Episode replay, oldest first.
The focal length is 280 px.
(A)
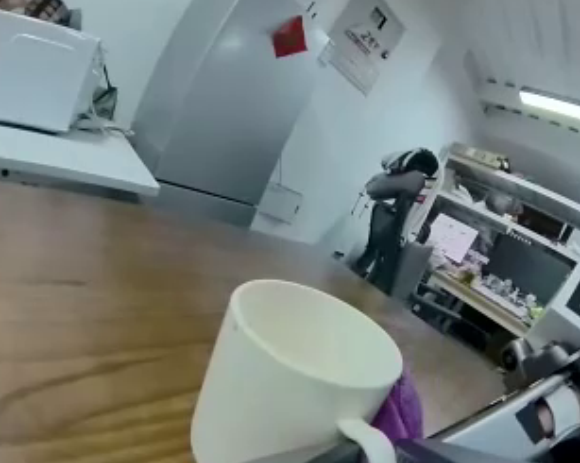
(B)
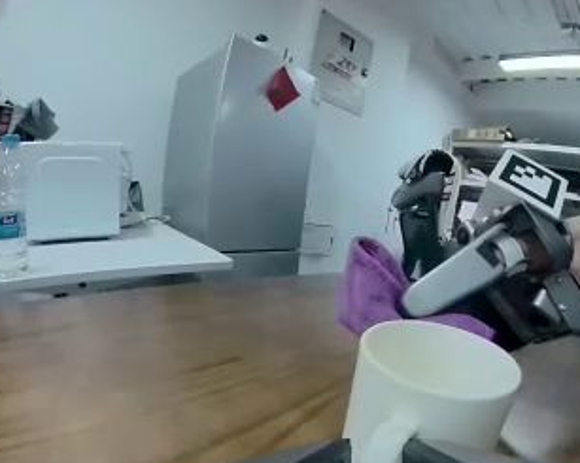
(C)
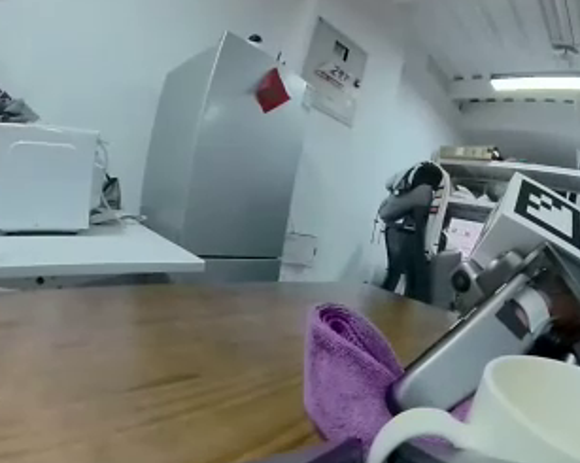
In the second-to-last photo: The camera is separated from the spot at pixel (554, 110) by 2.6 m.
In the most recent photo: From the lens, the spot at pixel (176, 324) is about 0.3 m away.
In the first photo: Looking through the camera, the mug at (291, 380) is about 0.1 m away.
